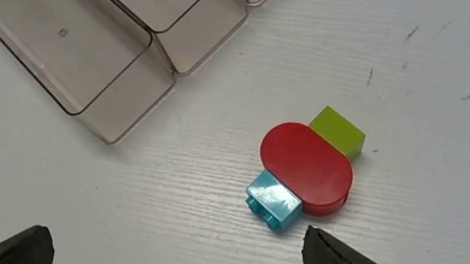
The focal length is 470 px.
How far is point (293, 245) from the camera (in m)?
0.315
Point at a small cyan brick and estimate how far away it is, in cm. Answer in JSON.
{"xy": [275, 199], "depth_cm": 29.4}
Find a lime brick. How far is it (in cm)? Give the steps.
Location: (338, 132)
Edge pixels: (317, 114), (361, 149)
Apparent size = sqrt((361 - 317)^2 + (149 - 114)^2) = 56 px
Actual size: about 3.5 cm
Depth = focal length * actual size / apparent size = 470 * 3.5 / 56 = 29.4 cm
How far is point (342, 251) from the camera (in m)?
0.123
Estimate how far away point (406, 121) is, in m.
0.320
